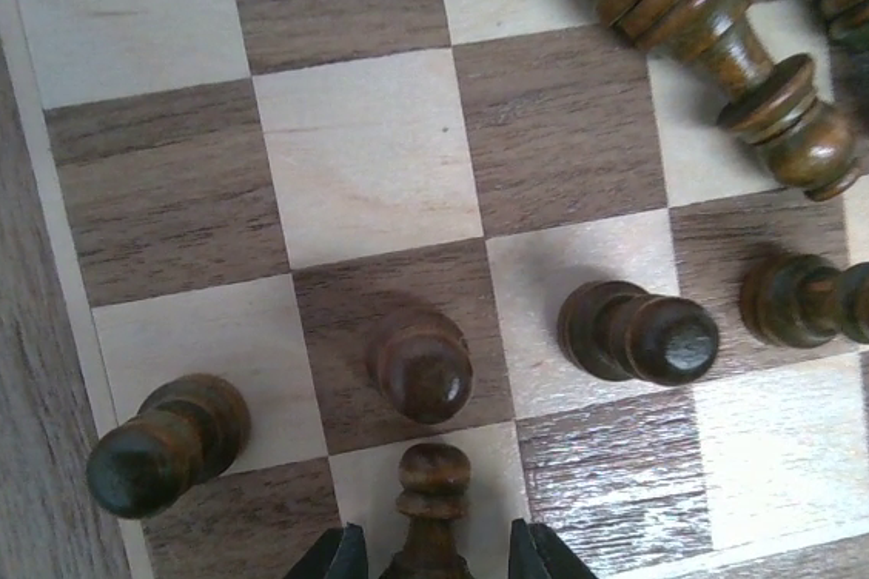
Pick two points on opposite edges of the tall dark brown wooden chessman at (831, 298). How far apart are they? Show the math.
Physical size: about 1.1 cm
Edge pixels: (831, 264), (831, 339)
Size in the image = 339 - 264 = 75 px
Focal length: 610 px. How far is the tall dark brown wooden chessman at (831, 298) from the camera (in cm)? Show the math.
Depth = focal length * physical size / size in the image = 610 * 1.1 / 75 = 8.9 cm
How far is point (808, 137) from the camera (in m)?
0.086
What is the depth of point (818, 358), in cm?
10.2
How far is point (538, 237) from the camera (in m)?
0.096
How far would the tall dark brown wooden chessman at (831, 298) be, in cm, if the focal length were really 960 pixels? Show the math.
Depth = focal length * physical size / size in the image = 960 * 1.1 / 75 = 14.1 cm
